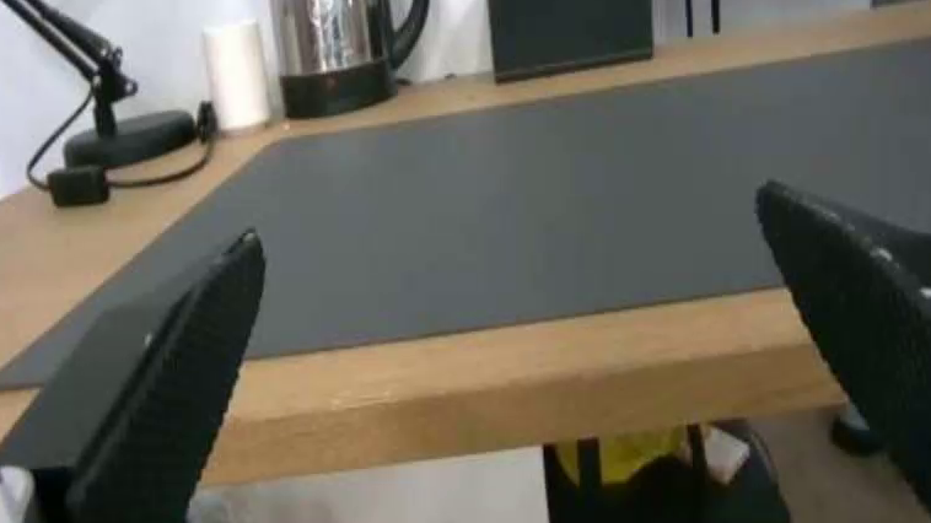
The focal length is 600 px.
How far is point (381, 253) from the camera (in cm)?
32.4
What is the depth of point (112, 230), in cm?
44.8
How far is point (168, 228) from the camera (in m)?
0.43
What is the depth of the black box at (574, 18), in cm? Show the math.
True size ~ 19.7 cm
Edge pixels: (492, 33), (651, 6)
Size in pixels = sqrt((651 - 492)**2 + (33 - 6)**2) = 161 px
Distance = focal length * true size / size in pixels = 600 * 19.7 / 161 = 73.4 cm
